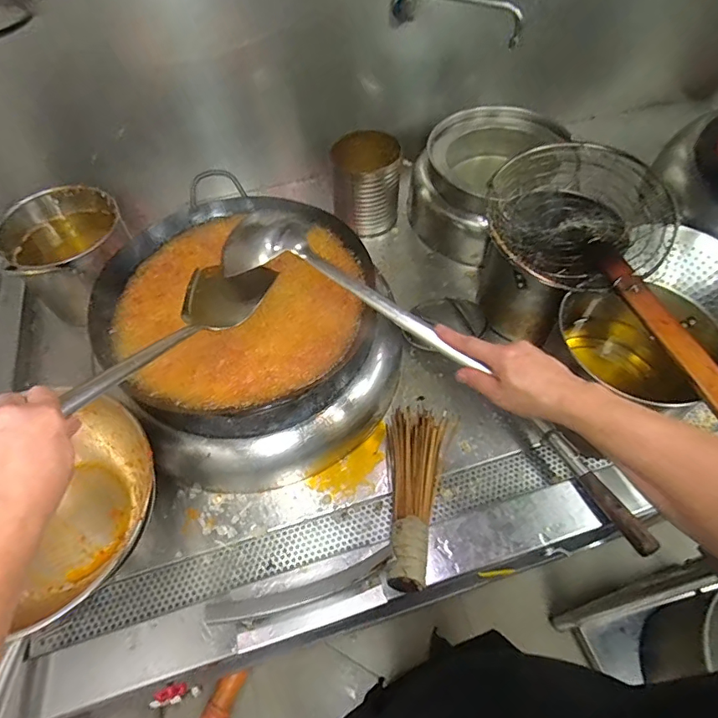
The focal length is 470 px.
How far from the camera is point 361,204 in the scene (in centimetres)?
106.9

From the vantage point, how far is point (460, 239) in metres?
1.072

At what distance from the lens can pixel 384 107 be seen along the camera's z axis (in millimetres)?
1375

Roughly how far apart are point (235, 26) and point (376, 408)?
3.890ft

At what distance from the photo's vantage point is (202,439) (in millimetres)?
727

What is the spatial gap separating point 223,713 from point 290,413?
0.983m

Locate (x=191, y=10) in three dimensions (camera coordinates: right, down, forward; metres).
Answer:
(-0.463, -0.961, 1.295)

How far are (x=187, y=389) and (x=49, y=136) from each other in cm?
83.9

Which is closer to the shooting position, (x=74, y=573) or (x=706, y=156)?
(x=74, y=573)

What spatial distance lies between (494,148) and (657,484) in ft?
2.941

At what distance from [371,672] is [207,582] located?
0.880m

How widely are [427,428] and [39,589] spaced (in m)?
0.616

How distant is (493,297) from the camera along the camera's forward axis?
37.55 inches

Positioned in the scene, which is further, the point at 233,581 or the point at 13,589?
the point at 233,581

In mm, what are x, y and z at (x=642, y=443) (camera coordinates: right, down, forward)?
(262, 79, 435)

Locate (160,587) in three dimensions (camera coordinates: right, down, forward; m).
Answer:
(-0.302, 0.347, 0.714)

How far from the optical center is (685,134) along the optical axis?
3.469 ft

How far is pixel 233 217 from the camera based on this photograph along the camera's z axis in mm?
868

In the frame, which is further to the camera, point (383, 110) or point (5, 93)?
point (383, 110)

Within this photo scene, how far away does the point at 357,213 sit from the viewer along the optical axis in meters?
1.080

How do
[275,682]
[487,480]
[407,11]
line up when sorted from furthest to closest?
[275,682]
[407,11]
[487,480]

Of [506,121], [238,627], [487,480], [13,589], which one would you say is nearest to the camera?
[13,589]

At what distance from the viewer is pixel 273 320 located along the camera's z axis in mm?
743
